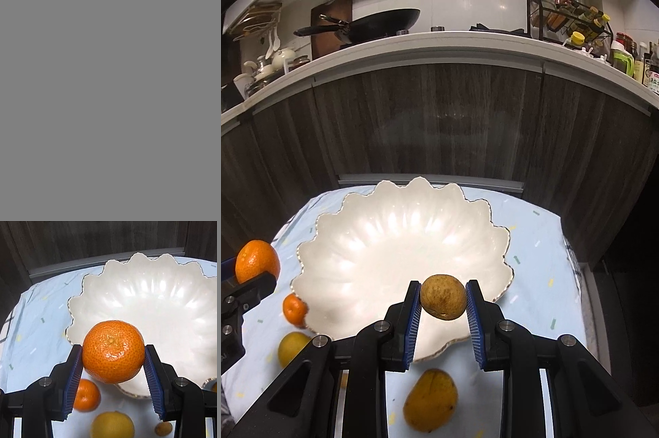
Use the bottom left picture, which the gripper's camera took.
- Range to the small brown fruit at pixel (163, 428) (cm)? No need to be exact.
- Approximately 18 cm.
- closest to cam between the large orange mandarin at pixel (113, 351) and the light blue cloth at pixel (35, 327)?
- Pretty sure it's the large orange mandarin.
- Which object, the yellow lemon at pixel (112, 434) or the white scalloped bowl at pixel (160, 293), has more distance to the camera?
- That would be the white scalloped bowl.
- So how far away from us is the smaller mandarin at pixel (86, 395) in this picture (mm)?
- 205 mm, roughly.
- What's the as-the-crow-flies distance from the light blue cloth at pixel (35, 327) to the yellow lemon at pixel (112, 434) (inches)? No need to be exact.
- The distance is about 10 in.
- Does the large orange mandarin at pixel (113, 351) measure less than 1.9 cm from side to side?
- no
